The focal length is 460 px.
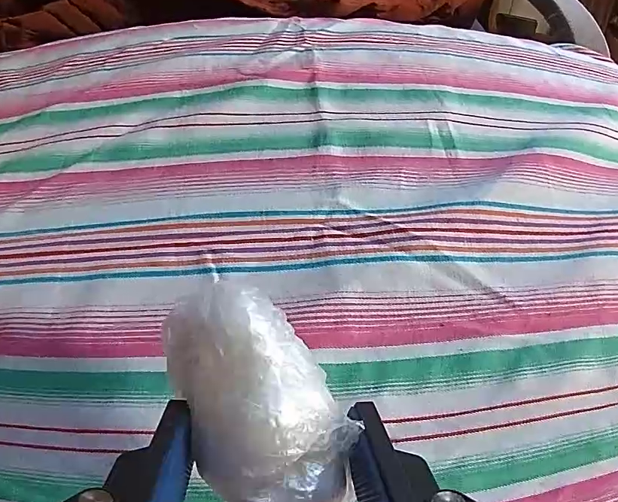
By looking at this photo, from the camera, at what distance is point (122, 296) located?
0.628ft

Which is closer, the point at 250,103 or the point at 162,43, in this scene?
the point at 250,103

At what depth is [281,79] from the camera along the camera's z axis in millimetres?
287

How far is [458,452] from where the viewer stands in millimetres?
158

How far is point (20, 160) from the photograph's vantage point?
239 mm

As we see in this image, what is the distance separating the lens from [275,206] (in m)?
0.225

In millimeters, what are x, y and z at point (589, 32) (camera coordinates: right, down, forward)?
(347, -274, 448)

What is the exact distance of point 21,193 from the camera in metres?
0.225

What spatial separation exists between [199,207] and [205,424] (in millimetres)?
137

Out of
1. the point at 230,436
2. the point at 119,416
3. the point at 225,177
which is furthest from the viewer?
the point at 225,177

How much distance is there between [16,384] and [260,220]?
135mm

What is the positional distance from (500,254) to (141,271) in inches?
6.71

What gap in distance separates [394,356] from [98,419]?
12.1 cm

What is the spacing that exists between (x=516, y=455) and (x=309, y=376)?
10.7 cm

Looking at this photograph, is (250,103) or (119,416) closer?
(119,416)

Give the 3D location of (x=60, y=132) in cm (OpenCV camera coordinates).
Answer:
(-15.4, -7.8, 25.5)

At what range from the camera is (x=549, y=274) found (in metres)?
0.209

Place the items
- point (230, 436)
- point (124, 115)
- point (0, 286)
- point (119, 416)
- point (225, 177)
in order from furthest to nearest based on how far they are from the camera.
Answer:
point (124, 115) → point (225, 177) → point (0, 286) → point (119, 416) → point (230, 436)

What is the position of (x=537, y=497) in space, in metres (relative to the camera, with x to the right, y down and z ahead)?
(0.092, 0.092, 0.146)

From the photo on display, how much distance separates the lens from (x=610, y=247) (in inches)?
8.63

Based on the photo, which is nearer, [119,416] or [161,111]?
[119,416]

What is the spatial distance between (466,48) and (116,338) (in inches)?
12.73

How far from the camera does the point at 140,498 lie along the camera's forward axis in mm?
73
